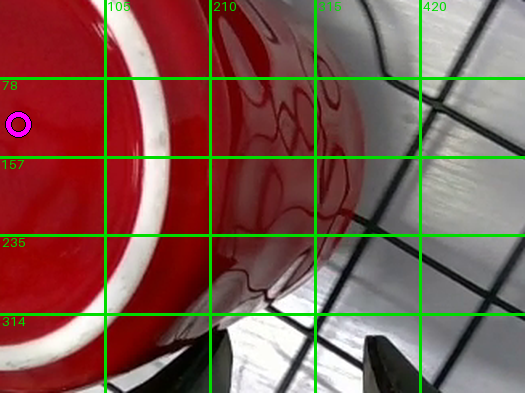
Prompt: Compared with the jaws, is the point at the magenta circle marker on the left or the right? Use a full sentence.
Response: The lateral correction needed for the point at the magenta circle marker is to the left.

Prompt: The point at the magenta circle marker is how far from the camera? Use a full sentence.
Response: The distance from the camera to the point at the magenta circle marker is 9.6 cm.

